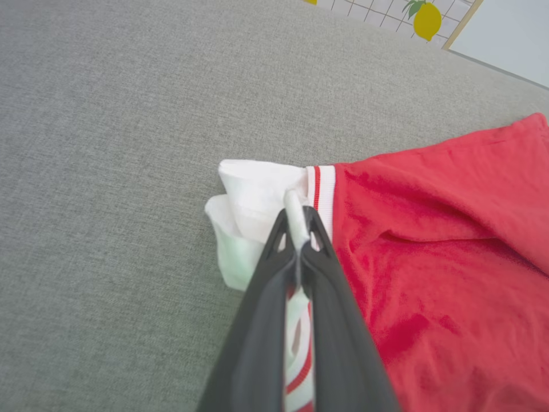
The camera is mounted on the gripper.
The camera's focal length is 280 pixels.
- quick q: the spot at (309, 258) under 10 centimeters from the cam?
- Yep
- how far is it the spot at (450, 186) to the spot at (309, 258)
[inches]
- 6.5 inches
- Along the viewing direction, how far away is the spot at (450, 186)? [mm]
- 191 millimeters
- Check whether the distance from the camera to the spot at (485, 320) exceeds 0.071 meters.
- Yep
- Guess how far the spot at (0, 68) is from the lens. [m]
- 0.193 meters
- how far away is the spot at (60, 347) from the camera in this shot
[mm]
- 133 millimeters
